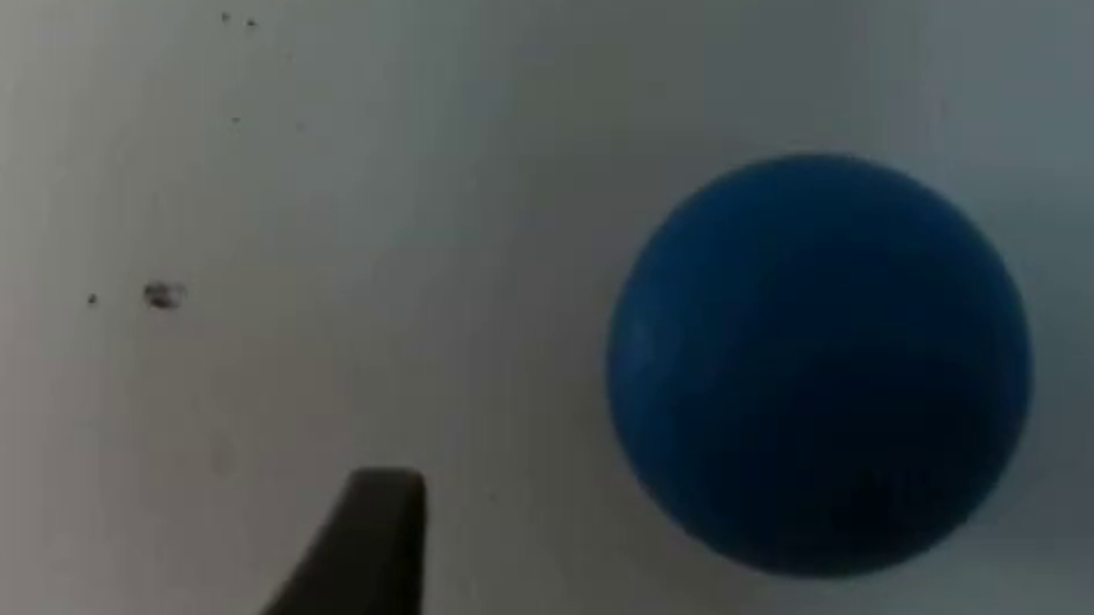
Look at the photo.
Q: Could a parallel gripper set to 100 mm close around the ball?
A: yes
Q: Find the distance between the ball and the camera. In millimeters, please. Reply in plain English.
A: The camera is separated from the ball by 136 mm.
